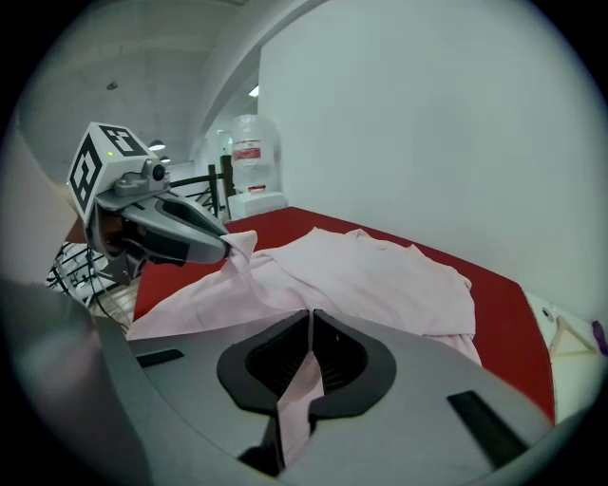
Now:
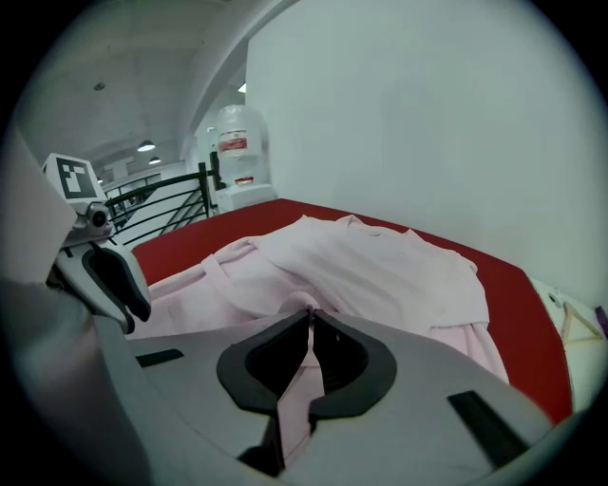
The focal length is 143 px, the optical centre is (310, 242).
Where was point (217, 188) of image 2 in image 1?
[228, 192]
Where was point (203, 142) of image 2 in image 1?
[213, 144]
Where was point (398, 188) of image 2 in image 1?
[404, 204]
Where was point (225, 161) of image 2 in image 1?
[239, 170]
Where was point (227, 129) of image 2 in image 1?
[241, 138]
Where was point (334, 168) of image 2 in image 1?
[344, 181]
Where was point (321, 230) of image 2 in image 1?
[331, 242]
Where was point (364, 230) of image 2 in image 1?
[371, 243]
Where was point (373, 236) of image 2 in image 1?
[379, 250]
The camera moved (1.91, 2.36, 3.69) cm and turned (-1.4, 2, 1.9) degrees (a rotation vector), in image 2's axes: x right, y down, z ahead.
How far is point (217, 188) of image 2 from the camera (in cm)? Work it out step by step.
Same point in image 1: (228, 192)
Lens distortion: too large to triangulate
Depth ~ 179.5 cm
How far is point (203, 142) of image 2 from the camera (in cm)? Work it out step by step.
Same point in image 1: (213, 144)
Lens distortion: too large to triangulate
Depth ~ 275.6 cm
